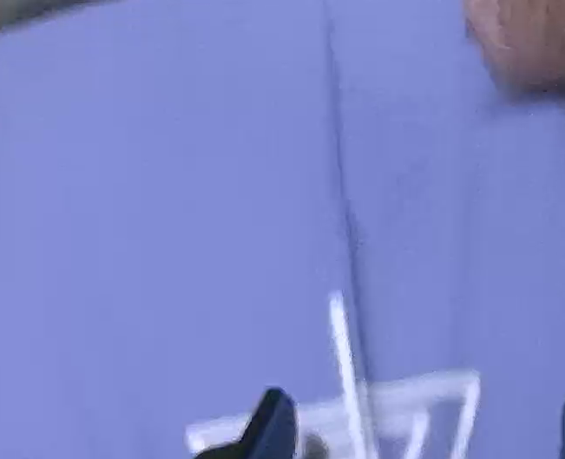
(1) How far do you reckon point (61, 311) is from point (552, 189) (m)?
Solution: 0.188 m
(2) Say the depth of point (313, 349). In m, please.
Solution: 0.156 m
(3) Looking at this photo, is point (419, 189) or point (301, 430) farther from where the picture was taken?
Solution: Point (419, 189)
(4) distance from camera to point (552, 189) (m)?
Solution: 0.178 m
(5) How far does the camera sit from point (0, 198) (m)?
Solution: 0.250 m
